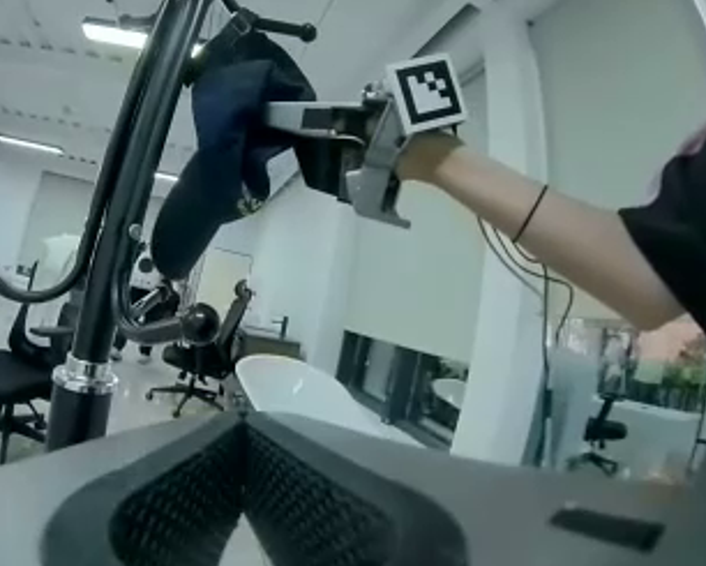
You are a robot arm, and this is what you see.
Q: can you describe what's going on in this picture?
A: someone's arm reaches in from the right, with a gripper device at the hand holding a dark blue cap up by a black pole with curved hooks. behind it is a bright office-like room with white walls, ceiling lights and several black chairs. the black textured jaws of another gripper show along the bottom.
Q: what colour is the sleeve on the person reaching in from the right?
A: black
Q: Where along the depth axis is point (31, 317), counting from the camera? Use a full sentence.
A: In this image, the depth of point (31, 317) is roughly 4.4 feet.
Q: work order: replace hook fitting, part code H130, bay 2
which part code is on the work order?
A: H130
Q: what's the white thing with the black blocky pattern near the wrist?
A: it's a square marker, like the printed tags used for visual tracking.
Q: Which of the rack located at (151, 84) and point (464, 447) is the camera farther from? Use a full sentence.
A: Depth comparison of the rack located at (151, 84) and point (464, 447): the farther is point (464, 447).
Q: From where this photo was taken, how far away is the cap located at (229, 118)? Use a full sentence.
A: From the lens, the cap located at (229, 118) is about 0.9 feet away.
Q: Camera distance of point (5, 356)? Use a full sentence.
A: The distance between the lens and point (5, 356) is 4.0 feet.
